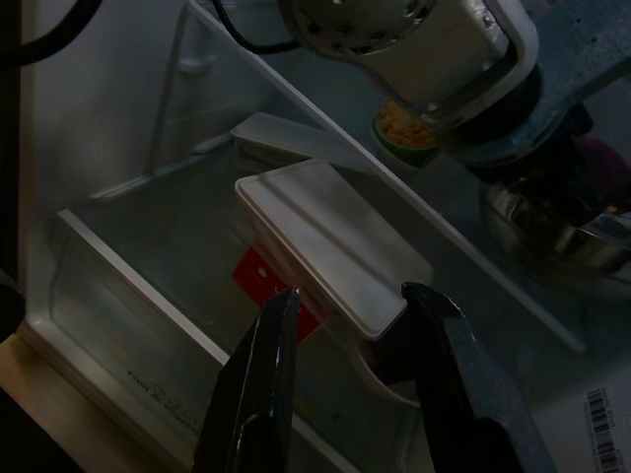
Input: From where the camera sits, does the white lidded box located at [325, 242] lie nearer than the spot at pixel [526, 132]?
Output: no
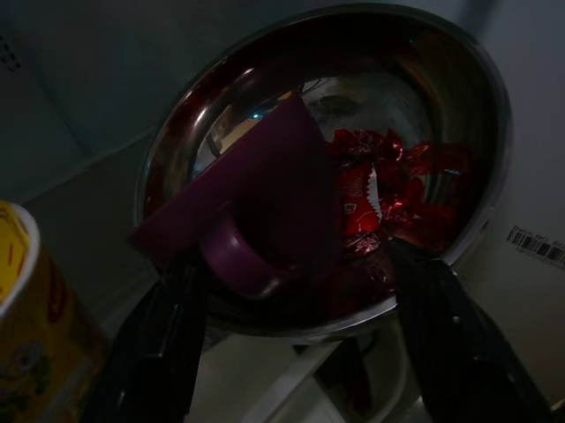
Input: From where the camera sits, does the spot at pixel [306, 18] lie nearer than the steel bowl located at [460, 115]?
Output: no
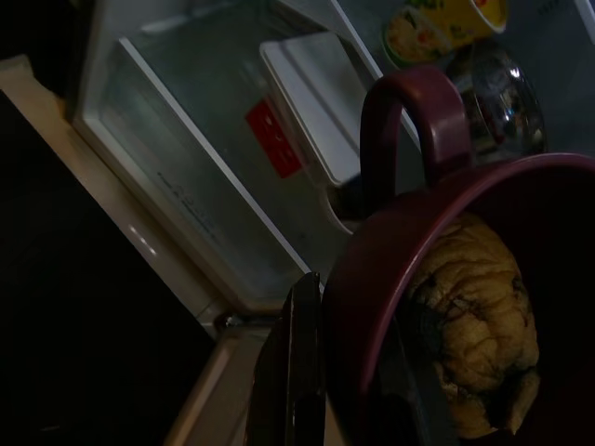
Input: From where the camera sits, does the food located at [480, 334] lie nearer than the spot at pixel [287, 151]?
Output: yes
